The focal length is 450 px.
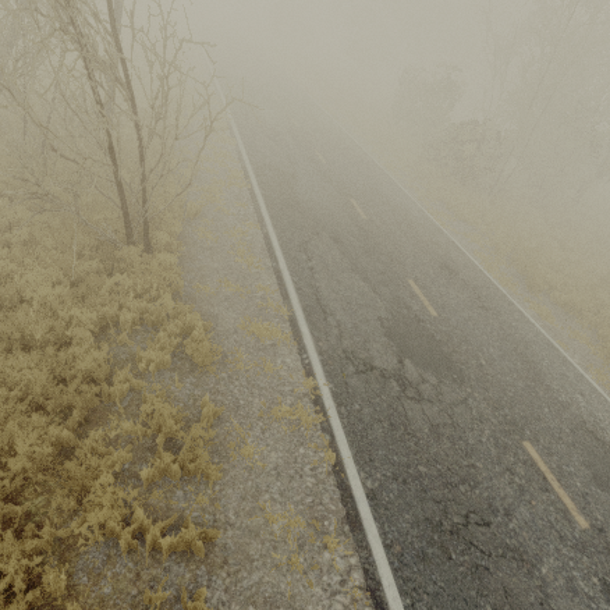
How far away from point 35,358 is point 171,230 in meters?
4.77

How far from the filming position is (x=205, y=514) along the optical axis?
5.92m

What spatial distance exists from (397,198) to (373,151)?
23.3ft

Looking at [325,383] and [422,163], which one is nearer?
[325,383]

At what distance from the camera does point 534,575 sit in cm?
663

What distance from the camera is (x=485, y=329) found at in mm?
11594

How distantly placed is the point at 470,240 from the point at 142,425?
569 inches

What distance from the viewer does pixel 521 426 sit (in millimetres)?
9009

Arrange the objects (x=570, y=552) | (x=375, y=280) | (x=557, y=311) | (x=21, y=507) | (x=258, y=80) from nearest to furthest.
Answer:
1. (x=21, y=507)
2. (x=570, y=552)
3. (x=375, y=280)
4. (x=557, y=311)
5. (x=258, y=80)

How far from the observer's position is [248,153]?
16906mm

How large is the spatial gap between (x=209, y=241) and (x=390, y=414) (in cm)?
606

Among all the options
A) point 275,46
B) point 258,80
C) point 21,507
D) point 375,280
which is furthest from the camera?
point 275,46

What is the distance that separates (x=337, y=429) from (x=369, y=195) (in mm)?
11500

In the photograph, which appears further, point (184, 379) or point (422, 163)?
point (422, 163)

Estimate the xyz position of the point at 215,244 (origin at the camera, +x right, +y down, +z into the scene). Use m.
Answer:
(-2.32, -1.58, 11.13)

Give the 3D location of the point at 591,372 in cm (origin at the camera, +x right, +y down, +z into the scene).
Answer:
(712, 161, 1200)

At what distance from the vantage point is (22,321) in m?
6.88

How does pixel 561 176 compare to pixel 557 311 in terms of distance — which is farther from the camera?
pixel 561 176

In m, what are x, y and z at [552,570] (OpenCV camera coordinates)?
(3.35, 3.58, 6.79)

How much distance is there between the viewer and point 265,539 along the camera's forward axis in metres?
5.96

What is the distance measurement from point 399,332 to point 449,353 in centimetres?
115
